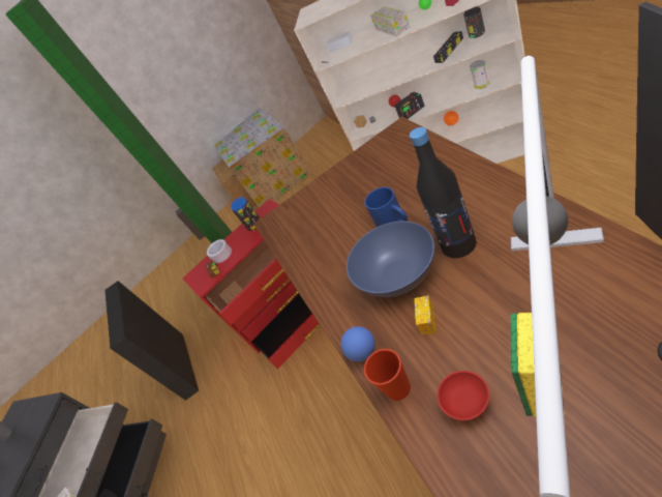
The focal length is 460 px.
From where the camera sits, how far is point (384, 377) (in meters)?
0.830

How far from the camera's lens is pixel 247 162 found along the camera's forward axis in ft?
9.282

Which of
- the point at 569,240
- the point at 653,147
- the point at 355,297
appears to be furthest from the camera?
the point at 355,297

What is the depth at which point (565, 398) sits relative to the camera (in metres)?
0.701

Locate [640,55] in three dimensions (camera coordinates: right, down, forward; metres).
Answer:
(0.379, -0.236, 0.559)

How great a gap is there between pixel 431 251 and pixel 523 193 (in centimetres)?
25.6

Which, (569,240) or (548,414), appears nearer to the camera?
(548,414)

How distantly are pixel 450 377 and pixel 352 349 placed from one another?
18.5 cm

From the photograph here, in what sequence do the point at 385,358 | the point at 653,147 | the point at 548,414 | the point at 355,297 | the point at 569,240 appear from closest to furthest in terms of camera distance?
1. the point at 548,414
2. the point at 653,147
3. the point at 385,358
4. the point at 569,240
5. the point at 355,297

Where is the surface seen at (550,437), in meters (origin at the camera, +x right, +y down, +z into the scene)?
(0.153, 0.131, 0.318)

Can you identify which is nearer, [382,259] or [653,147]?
[653,147]

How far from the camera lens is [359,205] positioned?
1.224 metres

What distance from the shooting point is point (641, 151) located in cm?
64.8

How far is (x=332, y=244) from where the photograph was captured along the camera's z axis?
1.166 meters

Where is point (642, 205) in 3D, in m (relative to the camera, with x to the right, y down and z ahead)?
(0.485, -0.067, 0.710)

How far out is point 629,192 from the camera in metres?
1.922

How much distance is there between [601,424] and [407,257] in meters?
0.484

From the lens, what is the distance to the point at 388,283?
997 mm

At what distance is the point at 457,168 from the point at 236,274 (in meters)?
1.194

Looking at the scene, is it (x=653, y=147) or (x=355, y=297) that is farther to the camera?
(x=355, y=297)

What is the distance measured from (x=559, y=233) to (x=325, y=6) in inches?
72.36

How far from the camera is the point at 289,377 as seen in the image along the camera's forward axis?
204.5 cm

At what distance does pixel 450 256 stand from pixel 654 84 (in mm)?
488
